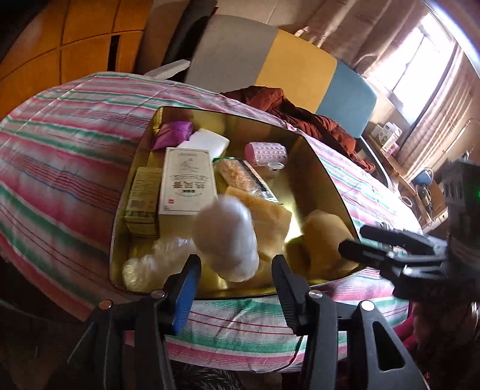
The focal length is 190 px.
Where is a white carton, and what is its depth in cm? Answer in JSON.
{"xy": [187, 183], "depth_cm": 16.6}
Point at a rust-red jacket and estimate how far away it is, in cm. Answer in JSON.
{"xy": [314, 120], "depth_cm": 58.1}
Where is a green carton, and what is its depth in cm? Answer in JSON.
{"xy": [142, 201], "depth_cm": 16.2}
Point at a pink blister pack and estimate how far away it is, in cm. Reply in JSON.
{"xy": [267, 152], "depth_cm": 28.8}
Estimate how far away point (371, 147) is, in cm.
103.2
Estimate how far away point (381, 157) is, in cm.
92.8
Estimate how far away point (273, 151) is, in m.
0.293
